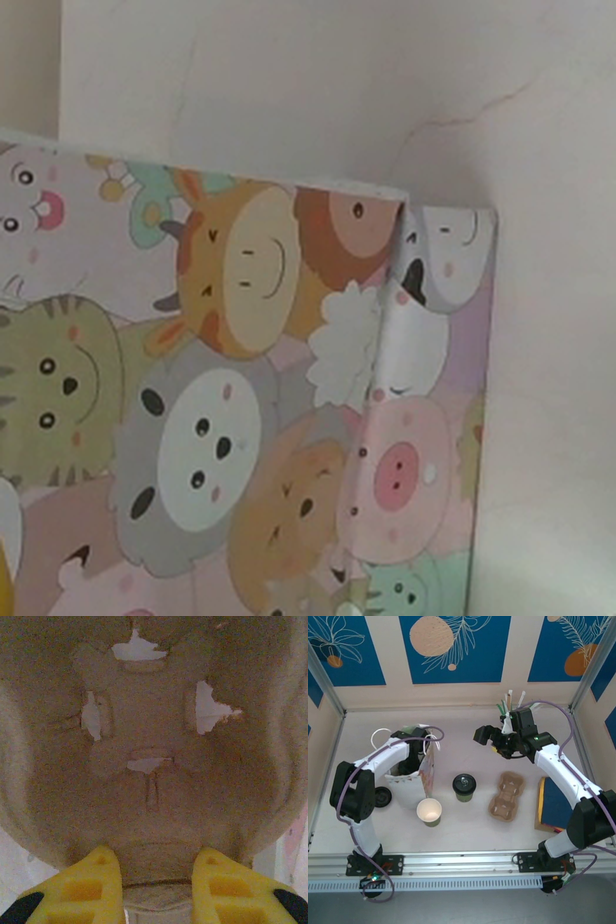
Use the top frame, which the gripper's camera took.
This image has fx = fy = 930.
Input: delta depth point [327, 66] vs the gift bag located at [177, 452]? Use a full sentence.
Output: Along the optical axis, point [327, 66] is offset behind the gift bag located at [177, 452] by 18.1 cm.
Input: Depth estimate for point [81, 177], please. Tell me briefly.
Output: The photo places point [81, 177] at a depth of 25.3 cm.
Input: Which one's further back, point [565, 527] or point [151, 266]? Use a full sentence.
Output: Between point [565, 527] and point [151, 266], the one lying at greater depth is point [565, 527].
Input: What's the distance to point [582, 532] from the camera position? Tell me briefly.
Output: The depth of point [582, 532] is 34.3 cm.
